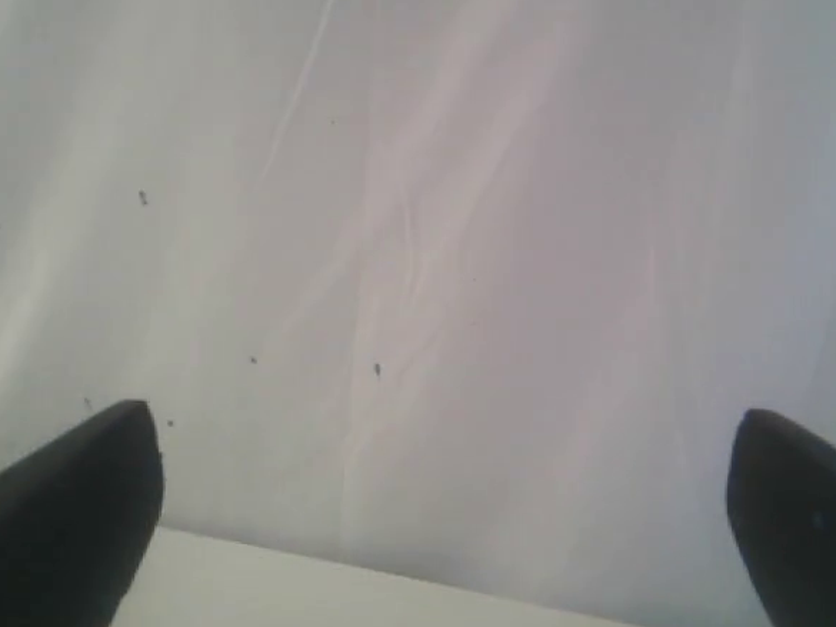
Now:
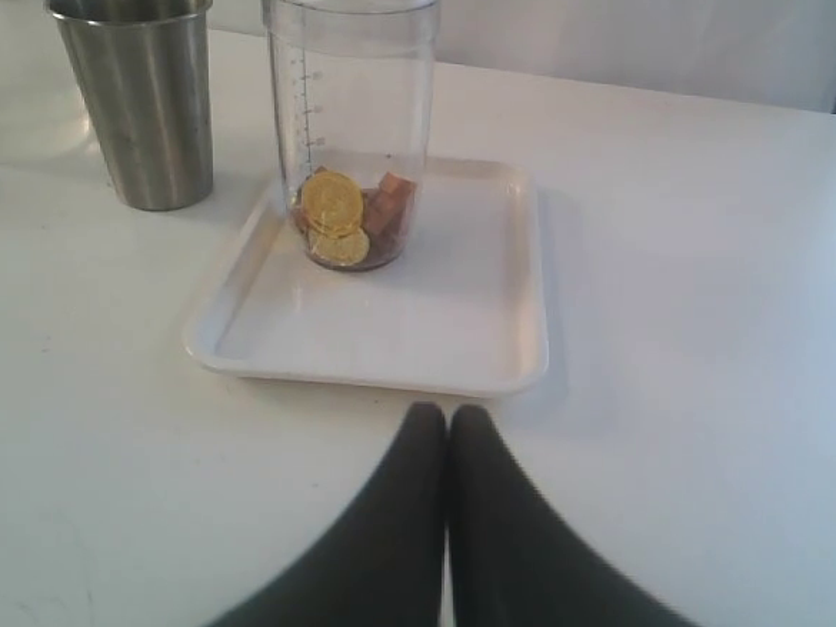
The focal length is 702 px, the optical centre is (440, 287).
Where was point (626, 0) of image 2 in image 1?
[643, 532]
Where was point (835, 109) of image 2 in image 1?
out of view
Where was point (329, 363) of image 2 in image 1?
out of view
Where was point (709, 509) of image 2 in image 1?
out of view
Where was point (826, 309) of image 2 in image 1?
out of view
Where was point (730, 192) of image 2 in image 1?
out of view
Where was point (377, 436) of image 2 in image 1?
out of view
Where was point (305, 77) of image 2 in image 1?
out of view
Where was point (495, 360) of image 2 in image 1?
out of view
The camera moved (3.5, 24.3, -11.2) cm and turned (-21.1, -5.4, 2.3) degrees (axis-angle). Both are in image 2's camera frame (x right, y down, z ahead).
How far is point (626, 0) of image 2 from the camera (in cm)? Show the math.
In image 1: (643, 532)
Lens distortion: small
Corrected for the turn = (643, 532) rotated by (21.1, 5.4, -2.3) degrees = (709, 258)
Parallax in y = 258 - 0 = 258 px
Pixels from centre = 258 - 287 = -29 px
Depth = (focal length * move down - pixels from centre * move ahead) / parallax = (702 * 24.3 - (-29) * (-11.2)) / 258 = (17058.6 - 324.8) / 258 = 16733.8 / 258 = 64.9 cm
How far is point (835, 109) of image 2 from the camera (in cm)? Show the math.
In image 1: out of view, so can't triangulate
Depth ~ 68.6 cm
